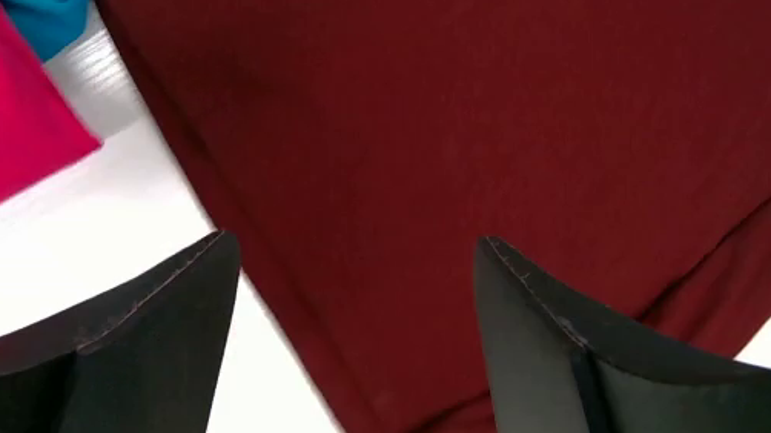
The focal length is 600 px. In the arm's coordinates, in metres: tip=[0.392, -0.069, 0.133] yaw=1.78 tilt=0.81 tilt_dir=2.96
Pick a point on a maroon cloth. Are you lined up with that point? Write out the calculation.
Maroon cloth: pixel (416, 26)
Going straight down, the gripper lands at: (266, 182)
Offset right in the image ≈ 0.066 m
Offset up in the image ≈ 0.065 m
Image right, in the arm's axes = (cos(yaw), sin(yaw)) = (cos(1.78), sin(1.78)) = (-0.208, 0.978)
Image up, in the arm's axes = (-sin(yaw), cos(yaw)) = (-0.978, -0.208)
Move = offset right × image right + offset up × image up = 0.066 × (-0.208, 0.978) + 0.065 × (-0.978, -0.208) = (-0.077, 0.051) m
Goal = tip + move = (0.392, -0.069) + (-0.077, 0.051) = (0.315, -0.018) m
Length of the move = √((-0.077)² + 0.051²) = 0.092 m
Lined up (within 0.02 m)? 0.092 ≥ 0.02, so no
